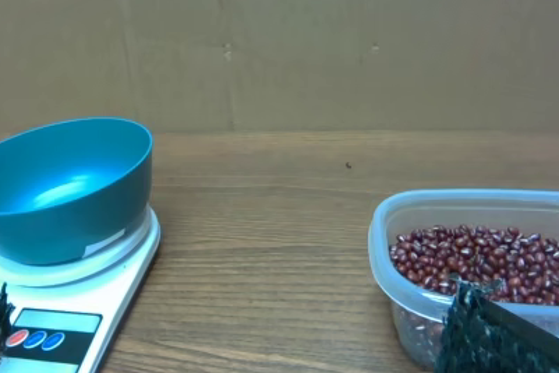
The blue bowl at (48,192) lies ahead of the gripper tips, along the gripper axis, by 31.1 centimeters.
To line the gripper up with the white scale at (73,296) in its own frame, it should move 11.9 centimeters to the left and 17.3 centimeters down.
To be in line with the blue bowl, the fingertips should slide 17.9 centimeters to the left.
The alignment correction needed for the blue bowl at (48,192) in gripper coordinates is 17.9 centimeters to the left and 15.2 centimeters down.
